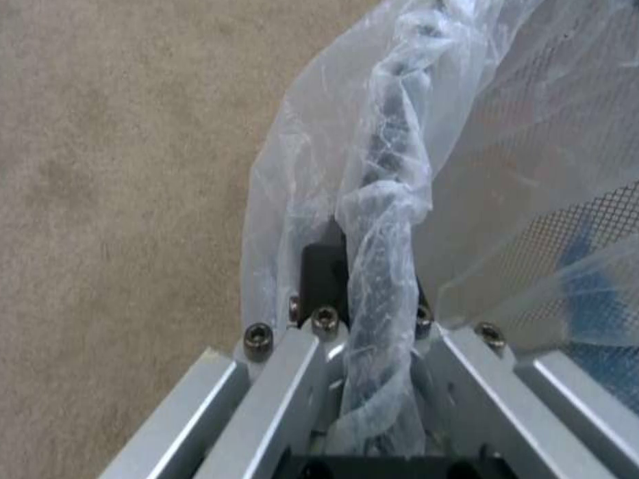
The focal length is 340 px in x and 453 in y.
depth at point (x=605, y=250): 18.4 centimetres
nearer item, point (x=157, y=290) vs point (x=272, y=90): point (x=157, y=290)
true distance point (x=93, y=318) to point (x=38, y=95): 26.6 centimetres
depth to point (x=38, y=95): 44.4 centimetres
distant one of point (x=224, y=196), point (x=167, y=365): point (x=224, y=196)
